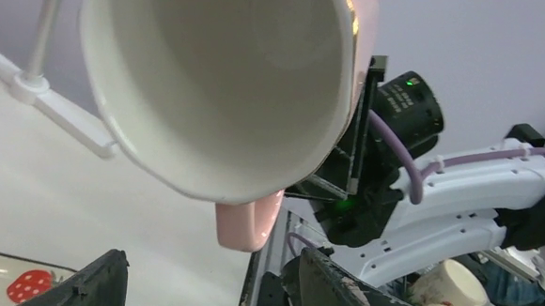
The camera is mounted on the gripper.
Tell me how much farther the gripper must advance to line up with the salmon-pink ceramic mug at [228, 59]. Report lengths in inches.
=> The salmon-pink ceramic mug at [228, 59] is 2.5 in ahead.
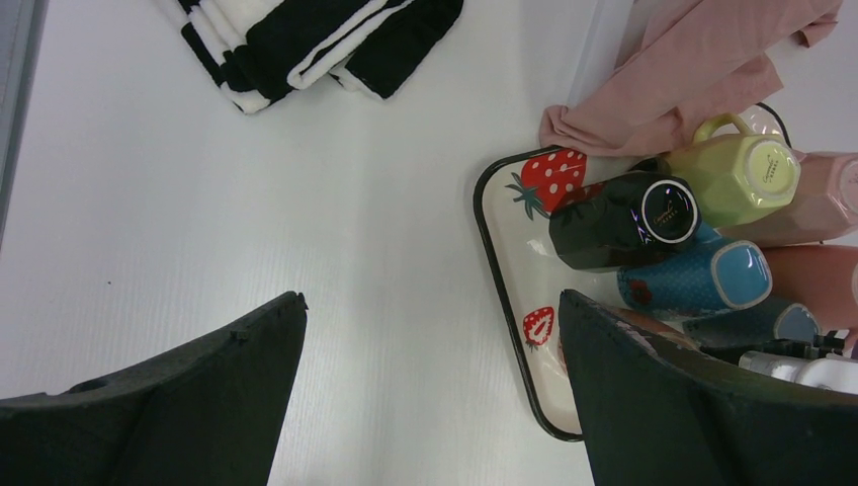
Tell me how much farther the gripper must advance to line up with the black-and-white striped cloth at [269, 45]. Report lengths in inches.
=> The black-and-white striped cloth at [269, 45] is 10.0 in ahead.
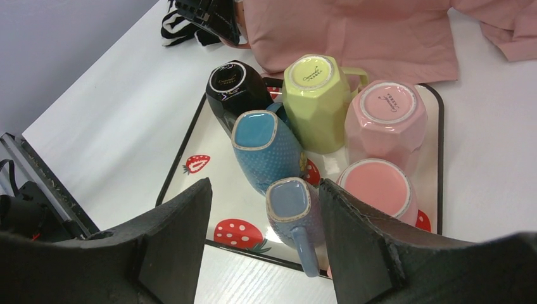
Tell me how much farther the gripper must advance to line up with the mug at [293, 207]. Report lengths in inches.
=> The mug at [293, 207] is 1.5 in ahead.
